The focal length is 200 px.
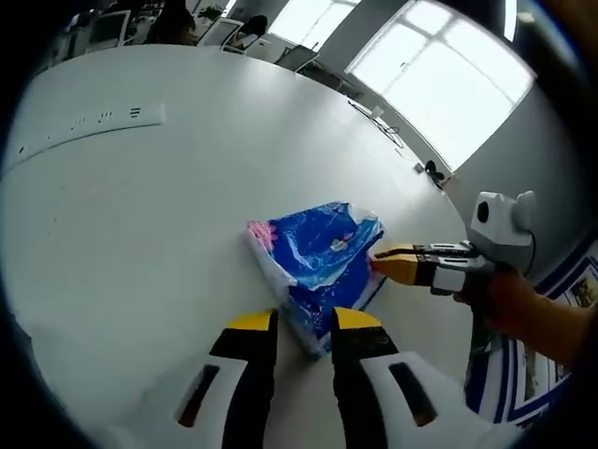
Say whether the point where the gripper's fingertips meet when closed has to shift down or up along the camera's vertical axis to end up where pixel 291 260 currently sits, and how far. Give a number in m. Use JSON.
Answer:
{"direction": "up", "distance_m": 0.022}

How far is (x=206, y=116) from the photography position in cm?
20.8

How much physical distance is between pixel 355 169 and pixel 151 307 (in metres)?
0.353

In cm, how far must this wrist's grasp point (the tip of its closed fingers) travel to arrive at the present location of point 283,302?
1.2

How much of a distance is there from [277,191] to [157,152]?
0.425 feet

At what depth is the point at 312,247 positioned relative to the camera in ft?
0.548

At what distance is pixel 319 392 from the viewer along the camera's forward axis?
0.102 meters

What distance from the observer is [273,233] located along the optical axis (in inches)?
6.28

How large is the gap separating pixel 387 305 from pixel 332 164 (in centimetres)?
22.4

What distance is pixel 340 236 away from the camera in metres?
0.185

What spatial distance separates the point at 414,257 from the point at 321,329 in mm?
113

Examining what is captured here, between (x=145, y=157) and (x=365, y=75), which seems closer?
(x=145, y=157)

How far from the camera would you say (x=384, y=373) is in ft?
0.170

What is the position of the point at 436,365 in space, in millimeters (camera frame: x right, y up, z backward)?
(185, -198, -174)

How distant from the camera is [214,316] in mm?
103

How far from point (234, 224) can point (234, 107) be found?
21.8cm

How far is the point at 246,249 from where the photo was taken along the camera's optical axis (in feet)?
0.470

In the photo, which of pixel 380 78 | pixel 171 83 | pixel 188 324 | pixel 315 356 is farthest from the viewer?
pixel 380 78

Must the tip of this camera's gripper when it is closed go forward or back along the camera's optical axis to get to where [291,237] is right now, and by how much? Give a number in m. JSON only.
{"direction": "forward", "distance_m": 0.040}

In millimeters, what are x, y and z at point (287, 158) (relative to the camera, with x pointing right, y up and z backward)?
(-22, 83, -244)

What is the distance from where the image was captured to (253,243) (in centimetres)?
13.3

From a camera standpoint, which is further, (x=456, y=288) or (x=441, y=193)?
(x=441, y=193)

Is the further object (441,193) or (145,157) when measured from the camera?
(441,193)

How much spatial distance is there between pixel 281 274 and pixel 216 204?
0.275 ft

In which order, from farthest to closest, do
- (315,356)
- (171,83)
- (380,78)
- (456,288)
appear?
(380,78) → (171,83) → (456,288) → (315,356)

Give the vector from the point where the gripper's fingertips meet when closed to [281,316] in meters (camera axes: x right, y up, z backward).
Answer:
(-0.013, -0.015, -0.003)

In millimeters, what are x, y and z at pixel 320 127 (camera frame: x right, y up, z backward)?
(33, 204, -387)
